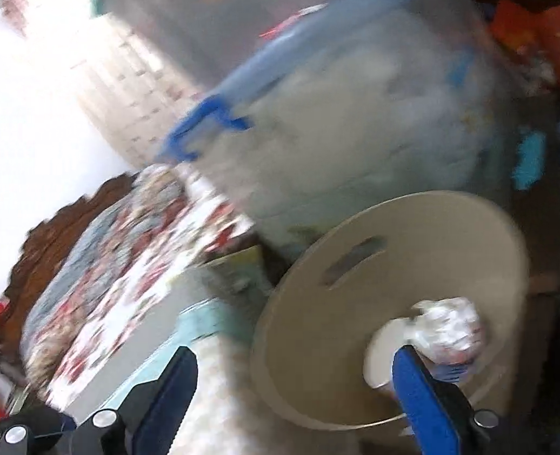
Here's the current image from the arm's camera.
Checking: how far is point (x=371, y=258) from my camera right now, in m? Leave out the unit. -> 0.34
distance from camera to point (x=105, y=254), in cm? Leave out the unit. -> 164
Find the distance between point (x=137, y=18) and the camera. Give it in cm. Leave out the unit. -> 40
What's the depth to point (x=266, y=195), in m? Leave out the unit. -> 0.48
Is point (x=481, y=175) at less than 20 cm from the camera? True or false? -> false
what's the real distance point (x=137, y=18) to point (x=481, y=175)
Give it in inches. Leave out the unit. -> 21
